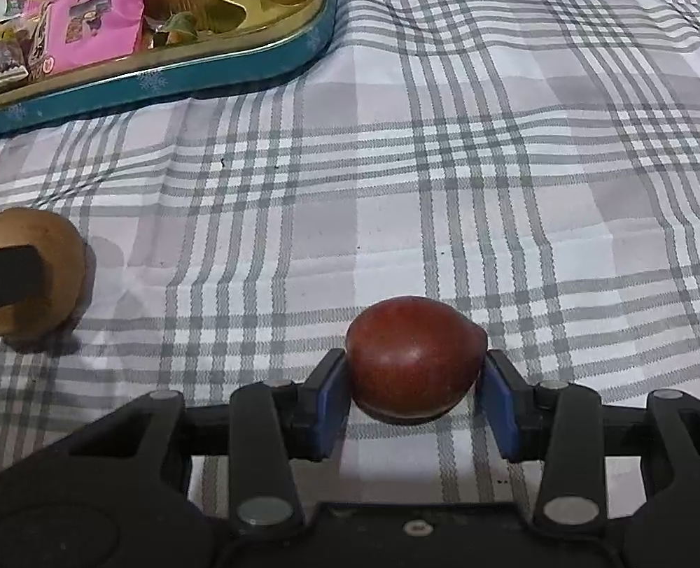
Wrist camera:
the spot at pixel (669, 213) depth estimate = 189mm
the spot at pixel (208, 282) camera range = 200mm
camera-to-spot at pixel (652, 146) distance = 209mm
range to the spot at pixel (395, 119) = 233mm
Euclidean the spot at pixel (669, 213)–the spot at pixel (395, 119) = 131mm
